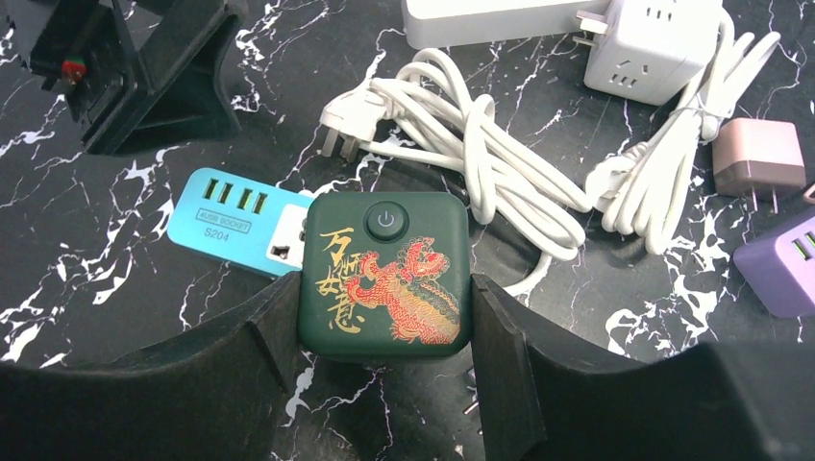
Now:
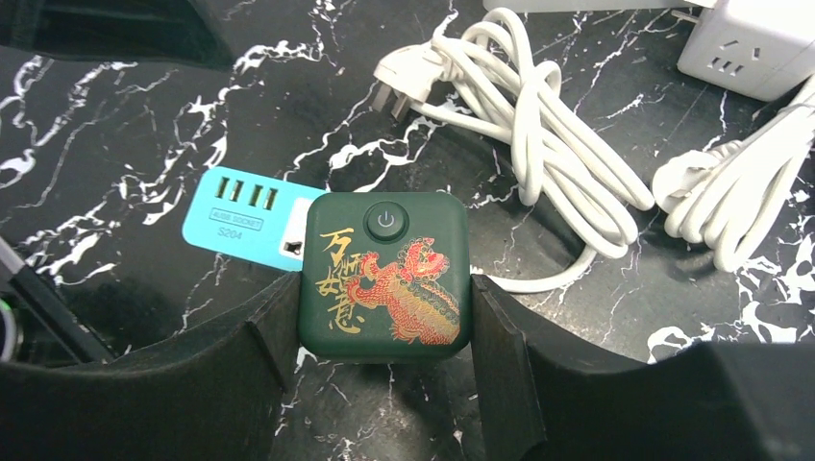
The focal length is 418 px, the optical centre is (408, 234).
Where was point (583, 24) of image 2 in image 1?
[500, 53]
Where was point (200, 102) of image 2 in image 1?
[136, 167]
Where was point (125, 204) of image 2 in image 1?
[67, 286]
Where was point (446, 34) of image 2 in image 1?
[378, 73]
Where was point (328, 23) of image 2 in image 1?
[260, 73]
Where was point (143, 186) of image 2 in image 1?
[86, 264]
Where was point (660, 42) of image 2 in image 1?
[566, 63]
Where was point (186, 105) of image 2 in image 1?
[121, 171]
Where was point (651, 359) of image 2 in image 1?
[612, 343]
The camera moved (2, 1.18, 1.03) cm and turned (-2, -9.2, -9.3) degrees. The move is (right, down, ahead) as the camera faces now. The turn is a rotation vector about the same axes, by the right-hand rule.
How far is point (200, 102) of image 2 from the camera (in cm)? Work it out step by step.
In image 1: (136, 167)
Lens distortion: small
Corrected for the turn = (136, 167) rotated by (2, 9.2, 9.3) degrees = (235, 123)
Shift in x = 235 - 200 = 35 px
Pixels from centre = 235 - 408 = -173 px
Depth = (focal length · move right - pixels from centre · move ahead) / shift = (418 · 2 - (-173) · 1.03) / 35 = (836 - (-178.19)) / 35 = 1014.19 / 35 = 29.0 cm
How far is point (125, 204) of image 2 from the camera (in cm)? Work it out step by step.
In image 1: (67, 286)
Lens distortion: small
Corrected for the turn = (67, 286) rotated by (2, 9.2, 9.3) degrees = (165, 222)
Shift in x = 165 - 125 = 40 px
Pixels from centre = 165 - 408 = -243 px
Depth = (focal length · move right - pixels from centre · move ahead) / shift = (418 · 2 - (-243) · 1.03) / 40 = (836 - (-250.29)) / 40 = 1086.29 / 40 = 27.2 cm
